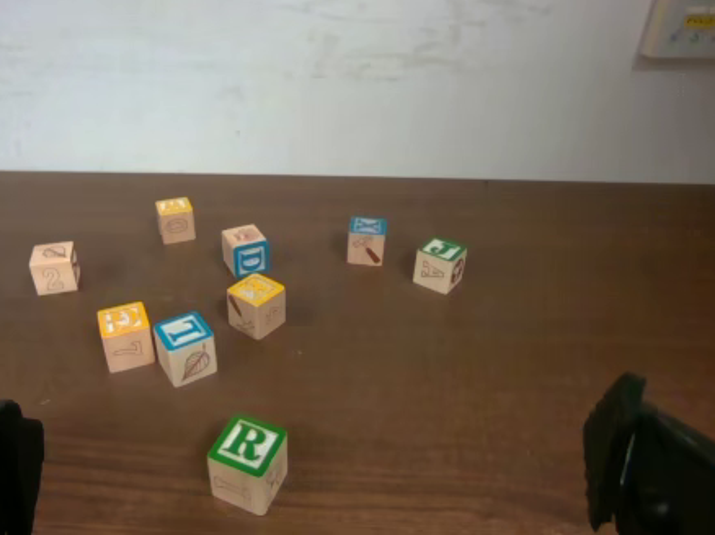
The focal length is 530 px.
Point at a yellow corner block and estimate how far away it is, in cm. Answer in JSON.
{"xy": [123, 320], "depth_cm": 34.4}
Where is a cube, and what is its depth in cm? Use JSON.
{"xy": [185, 341], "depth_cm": 32.7}
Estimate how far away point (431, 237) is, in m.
0.500
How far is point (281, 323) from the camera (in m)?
0.387
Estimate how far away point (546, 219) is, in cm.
53.4
